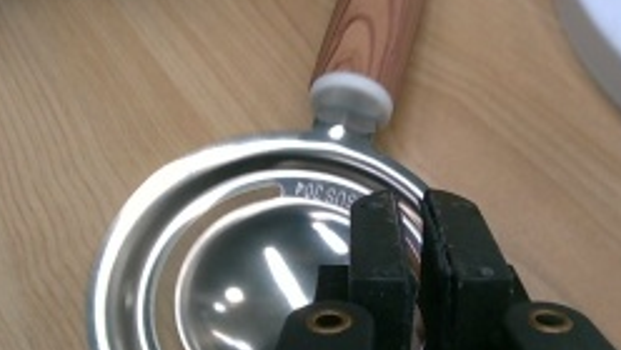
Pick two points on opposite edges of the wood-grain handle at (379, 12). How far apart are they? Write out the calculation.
Real size ≈ 2.2 cm
Endpoints: (339, 2), (416, 22)
Size in the image = sqrt((416 - 339)^2 + (22 - 2)^2) = 80 px
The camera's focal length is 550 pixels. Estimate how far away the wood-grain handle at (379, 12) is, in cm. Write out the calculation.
Distance from the camera = focal length * real size / size in the image = 550 * 2.2 / 80 = 15.1 cm
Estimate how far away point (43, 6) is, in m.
0.181
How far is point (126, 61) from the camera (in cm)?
16.2
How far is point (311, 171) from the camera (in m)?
0.111
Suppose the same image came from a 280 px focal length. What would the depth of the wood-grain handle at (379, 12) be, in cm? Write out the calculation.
Distance from the camera = focal length * real size / size in the image = 280 * 2.2 / 80 = 7.7 cm
